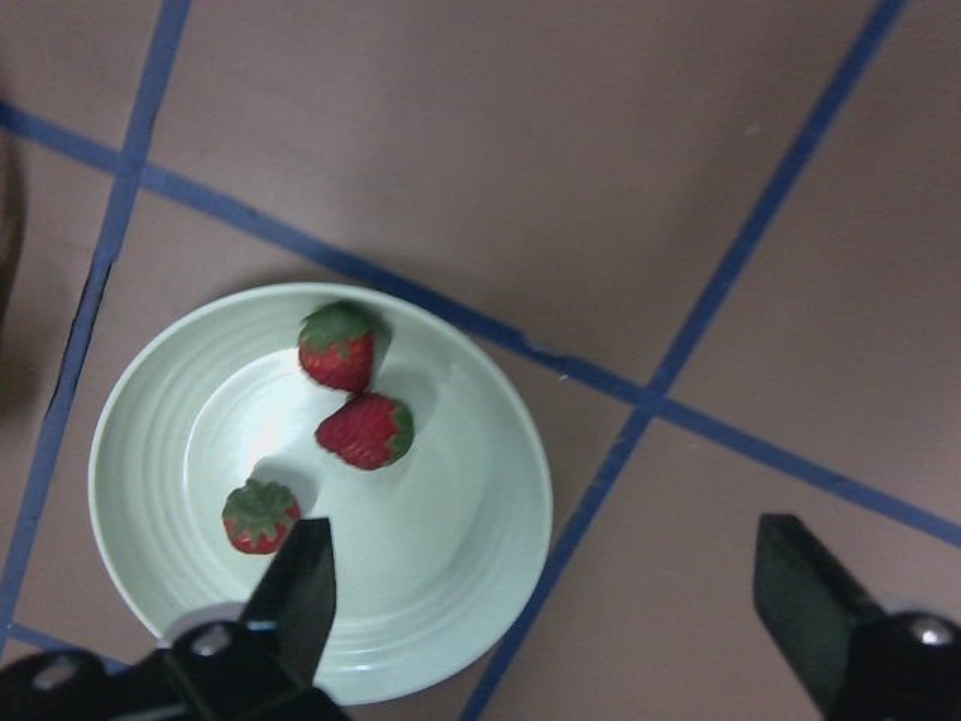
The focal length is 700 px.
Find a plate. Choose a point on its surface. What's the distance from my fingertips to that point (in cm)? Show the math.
Where the fingertips would meet: pixel (543, 528), depth ≈ 15.9 cm
Plate: pixel (442, 532), depth ≈ 32.3 cm
Forward = object depth - fingertip depth = 32.3 - 15.9 = 16.4 cm
Right of the fingertips ≈ -3.5 cm
Down from the fingertips ≈ 4.1 cm
Distance = √(forward² + right² + down²) = √(16.4² + (-3.5)² + 4.1²) = 17.3 cm
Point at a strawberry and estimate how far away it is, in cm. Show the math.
Position in the image: (371, 431)
Edge pixels: (340, 456), (405, 404)
Size in pixels = √((405 - 340)² + (456 - 404)²) = 83 px
Actual size ≈ 3.3 cm
Depth = focal length · actual size / size in pixels = 700 · 3.3 / 83 = 27.8 cm
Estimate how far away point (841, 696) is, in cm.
7.8
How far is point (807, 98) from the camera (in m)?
0.269
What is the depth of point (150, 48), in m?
0.266
